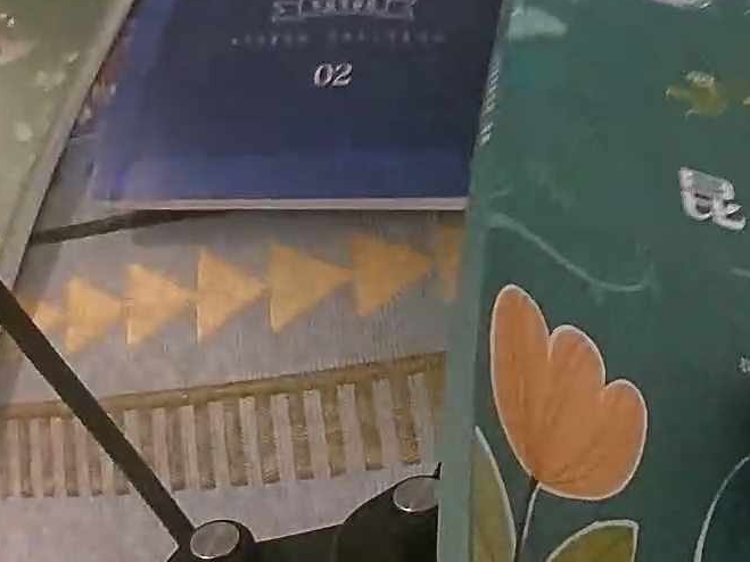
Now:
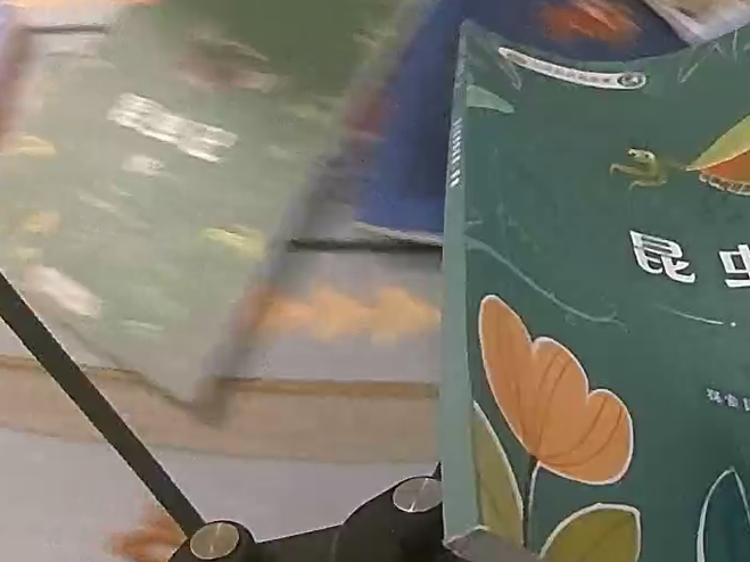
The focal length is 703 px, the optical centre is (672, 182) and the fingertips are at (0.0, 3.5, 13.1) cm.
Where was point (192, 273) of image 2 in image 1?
out of view
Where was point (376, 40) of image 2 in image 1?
out of view
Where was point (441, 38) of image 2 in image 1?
out of view
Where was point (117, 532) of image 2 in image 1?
out of view
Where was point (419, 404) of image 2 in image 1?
[177, 416]
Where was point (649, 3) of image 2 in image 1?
out of view
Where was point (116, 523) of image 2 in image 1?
out of view
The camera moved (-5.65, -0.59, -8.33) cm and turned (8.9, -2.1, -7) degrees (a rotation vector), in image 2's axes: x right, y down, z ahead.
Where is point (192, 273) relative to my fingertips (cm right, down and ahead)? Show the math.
Match in image 1: out of view, so can't triangulate
Depth by eye ≈ 22.9 cm
Right of the camera ≈ -19.0 cm
Down from the camera ≈ 3.6 cm
From the fingertips = (right, down, depth) − fingertips = (-19.0, 3.6, 22.9) − (0.0, 3.5, 13.1) = (-19.0, 0.1, 9.8) cm
Would closing now pinch that exact spot? no
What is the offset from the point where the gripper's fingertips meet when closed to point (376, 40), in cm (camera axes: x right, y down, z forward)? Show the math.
Match in image 1: out of view, so can't triangulate
Depth by eye ≈ 30.3 cm
Right of the camera ≈ -13.9 cm
Down from the camera ≈ -6.6 cm
From the fingertips = (right, down, depth) − fingertips = (-13.9, -6.6, 30.3) − (0.0, 3.5, 13.1) = (-13.9, -10.1, 17.2) cm
Would closing now pinch that exact spot? no
